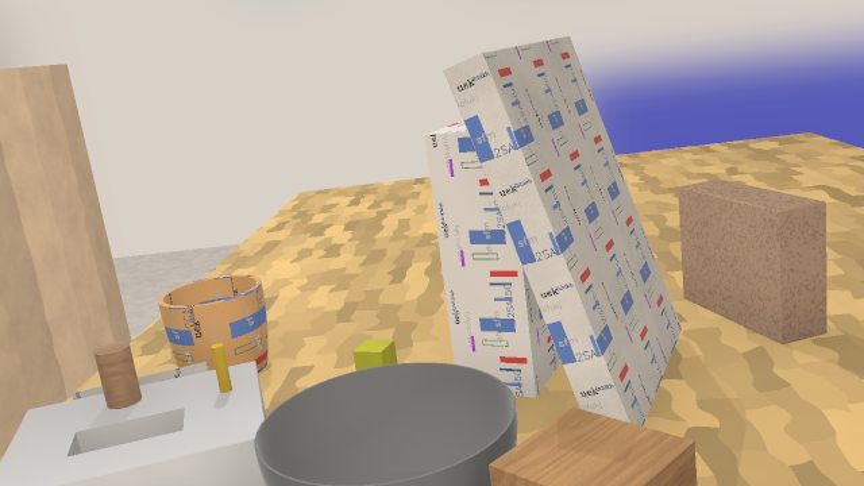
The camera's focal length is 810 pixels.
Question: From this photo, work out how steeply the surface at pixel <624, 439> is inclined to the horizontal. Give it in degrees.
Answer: 0

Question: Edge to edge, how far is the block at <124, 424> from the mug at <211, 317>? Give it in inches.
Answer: 2.7

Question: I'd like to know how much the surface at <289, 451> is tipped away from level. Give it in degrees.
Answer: 72

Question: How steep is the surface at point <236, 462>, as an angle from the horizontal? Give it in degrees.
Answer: 90

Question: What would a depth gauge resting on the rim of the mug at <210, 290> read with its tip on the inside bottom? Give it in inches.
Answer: 2.2

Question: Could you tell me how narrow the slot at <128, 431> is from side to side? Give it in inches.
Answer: 1.1

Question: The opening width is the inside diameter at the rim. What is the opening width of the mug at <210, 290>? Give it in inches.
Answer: 2.5

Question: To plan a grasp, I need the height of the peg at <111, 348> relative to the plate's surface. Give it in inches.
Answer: 1.3

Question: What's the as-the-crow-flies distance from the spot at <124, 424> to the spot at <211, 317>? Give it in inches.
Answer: 4.9

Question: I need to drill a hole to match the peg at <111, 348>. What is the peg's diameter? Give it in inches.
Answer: 0.7

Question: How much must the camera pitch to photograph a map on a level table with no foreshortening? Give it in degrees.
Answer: 76

